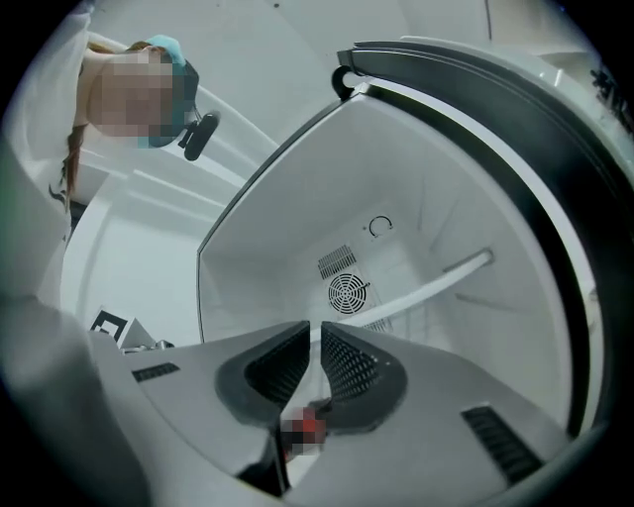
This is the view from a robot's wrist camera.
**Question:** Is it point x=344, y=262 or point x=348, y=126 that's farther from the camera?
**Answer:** point x=344, y=262

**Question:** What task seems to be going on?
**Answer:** Reaching toward an open white compartment; the exact purpose is unclear

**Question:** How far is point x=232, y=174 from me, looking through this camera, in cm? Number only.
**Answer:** 90.8

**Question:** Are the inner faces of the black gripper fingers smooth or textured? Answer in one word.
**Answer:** Textured

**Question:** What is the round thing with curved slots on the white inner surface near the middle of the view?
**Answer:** A vent grille

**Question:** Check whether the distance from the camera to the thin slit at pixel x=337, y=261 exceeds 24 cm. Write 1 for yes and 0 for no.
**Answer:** 1

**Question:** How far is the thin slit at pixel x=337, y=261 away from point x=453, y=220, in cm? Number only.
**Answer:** 23.6

